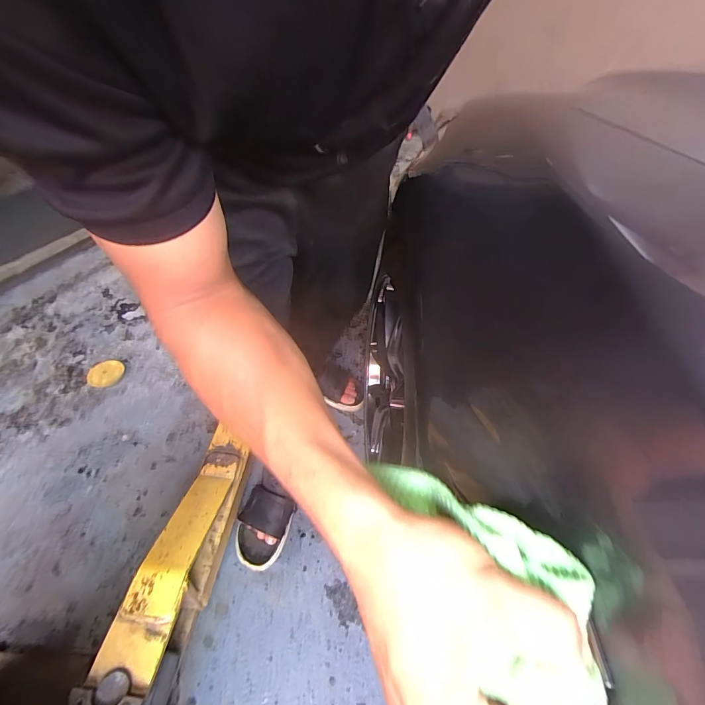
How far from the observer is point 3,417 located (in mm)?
959

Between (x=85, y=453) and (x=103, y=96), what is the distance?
1021 millimetres

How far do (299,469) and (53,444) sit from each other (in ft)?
3.409

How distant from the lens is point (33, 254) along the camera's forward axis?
1327 millimetres

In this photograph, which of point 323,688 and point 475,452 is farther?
point 323,688

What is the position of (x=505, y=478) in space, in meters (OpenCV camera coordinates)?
(0.149, 0.123, 0.361)

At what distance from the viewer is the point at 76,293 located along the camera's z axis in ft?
4.237

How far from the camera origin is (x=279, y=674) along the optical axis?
0.694 metres

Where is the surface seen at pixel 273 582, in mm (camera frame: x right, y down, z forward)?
(-167, 488, 786)

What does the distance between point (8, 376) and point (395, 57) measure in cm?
131.2

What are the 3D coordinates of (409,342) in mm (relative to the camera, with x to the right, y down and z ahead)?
(84, -14, 548)

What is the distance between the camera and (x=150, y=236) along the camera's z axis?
220 mm

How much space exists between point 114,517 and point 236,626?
370 mm

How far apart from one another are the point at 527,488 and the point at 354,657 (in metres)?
0.620

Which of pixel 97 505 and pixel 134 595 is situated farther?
pixel 97 505

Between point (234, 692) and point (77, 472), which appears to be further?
point (77, 472)

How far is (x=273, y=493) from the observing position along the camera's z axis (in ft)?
2.765

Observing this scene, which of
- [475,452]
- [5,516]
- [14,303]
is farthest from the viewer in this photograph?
[14,303]

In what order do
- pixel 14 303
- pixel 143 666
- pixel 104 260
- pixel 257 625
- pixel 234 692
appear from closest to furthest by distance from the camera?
pixel 143 666 → pixel 234 692 → pixel 257 625 → pixel 14 303 → pixel 104 260

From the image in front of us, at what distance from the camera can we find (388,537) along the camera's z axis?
183 millimetres

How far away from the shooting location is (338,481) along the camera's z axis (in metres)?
0.205

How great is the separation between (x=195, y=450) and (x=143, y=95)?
3.100 ft

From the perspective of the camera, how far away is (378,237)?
69.0 centimetres
